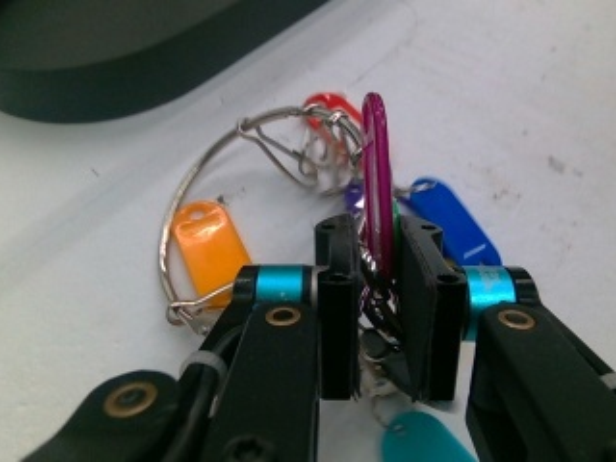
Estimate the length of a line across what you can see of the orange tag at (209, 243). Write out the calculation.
True size ≈ 2.2 cm
Endpoints: (181, 255), (236, 233)
Size in pixels = √((236 − 181)² + (255 − 233)²) = 59 px
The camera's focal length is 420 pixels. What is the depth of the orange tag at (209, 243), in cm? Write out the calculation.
Distance from the camera = focal length × true size / size in pixels = 420 × 2.2 / 59 = 15.7 cm
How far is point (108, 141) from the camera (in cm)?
18.6
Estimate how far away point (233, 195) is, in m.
0.173
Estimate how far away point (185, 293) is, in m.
0.151
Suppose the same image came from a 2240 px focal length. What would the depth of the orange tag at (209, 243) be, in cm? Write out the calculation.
Distance from the camera = focal length × true size / size in pixels = 2240 × 2.2 / 59 = 83.5 cm
